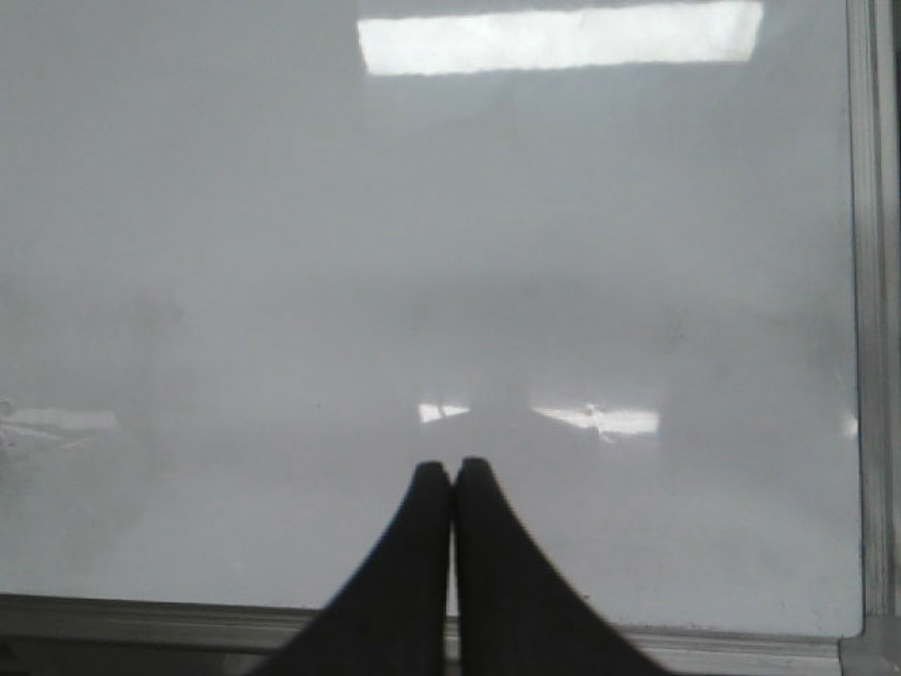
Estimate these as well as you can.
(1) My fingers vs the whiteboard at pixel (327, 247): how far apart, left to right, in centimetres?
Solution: left: 6 centimetres
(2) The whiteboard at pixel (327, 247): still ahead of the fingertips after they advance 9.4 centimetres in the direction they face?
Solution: yes
